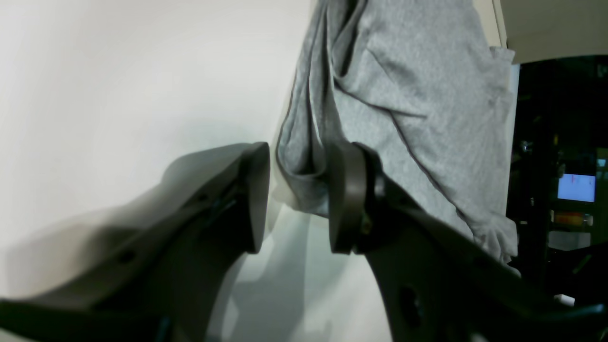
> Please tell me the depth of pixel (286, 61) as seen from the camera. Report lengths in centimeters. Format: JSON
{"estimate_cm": 13.7}
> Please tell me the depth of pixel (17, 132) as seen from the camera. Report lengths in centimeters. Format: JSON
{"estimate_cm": 7.4}
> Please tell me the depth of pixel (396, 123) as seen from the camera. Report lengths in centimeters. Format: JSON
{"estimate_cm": 21.9}
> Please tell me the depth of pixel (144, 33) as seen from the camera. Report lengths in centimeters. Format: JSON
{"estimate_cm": 9.3}
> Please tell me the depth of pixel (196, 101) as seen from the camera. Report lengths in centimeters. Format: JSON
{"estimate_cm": 10.8}
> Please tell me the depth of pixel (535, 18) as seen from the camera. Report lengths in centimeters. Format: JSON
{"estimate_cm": 51.9}
